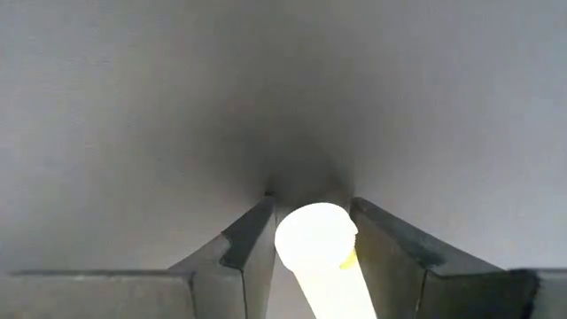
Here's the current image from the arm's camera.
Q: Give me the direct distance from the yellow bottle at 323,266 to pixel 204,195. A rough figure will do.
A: Best guess: 5cm.
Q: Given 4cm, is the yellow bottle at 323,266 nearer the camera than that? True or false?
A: false
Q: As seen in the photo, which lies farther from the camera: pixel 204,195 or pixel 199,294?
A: I think pixel 204,195.
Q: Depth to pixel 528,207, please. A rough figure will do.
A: 12cm or so.
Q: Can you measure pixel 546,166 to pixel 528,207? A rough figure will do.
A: It comes to 2cm.
